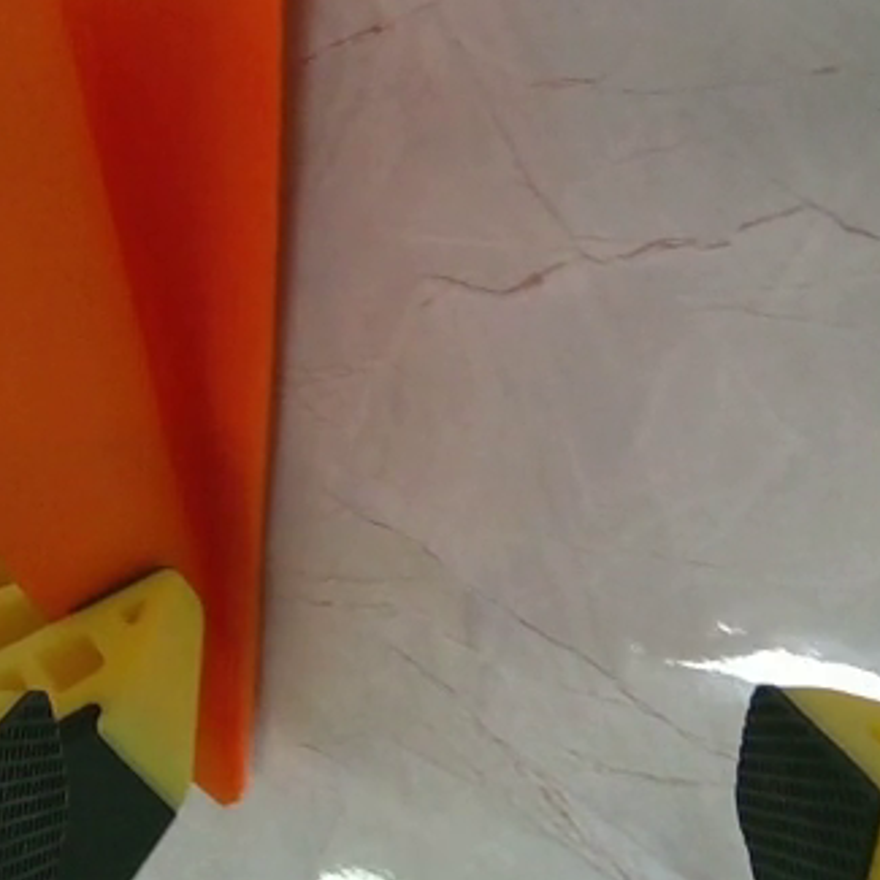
1. Sideways adjustment for the orange paper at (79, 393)?
(1) right 53 mm
(2) left 53 mm
2
